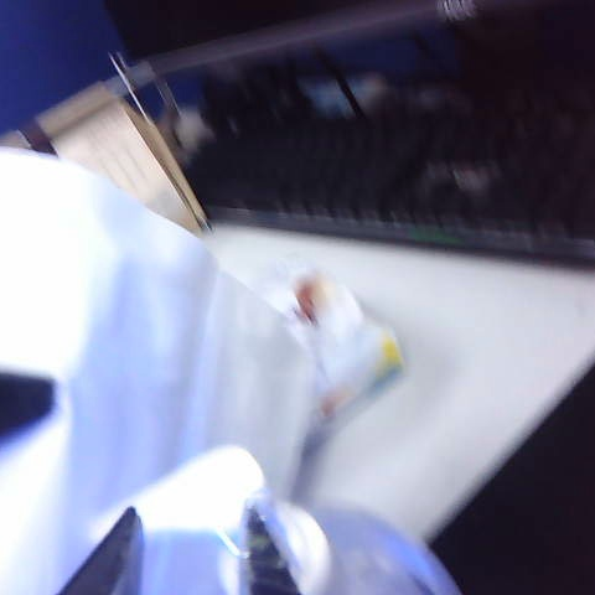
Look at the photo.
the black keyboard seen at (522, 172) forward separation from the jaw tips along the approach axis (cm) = 29.5
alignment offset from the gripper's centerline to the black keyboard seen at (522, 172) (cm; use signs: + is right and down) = [+18.2, +4.2]
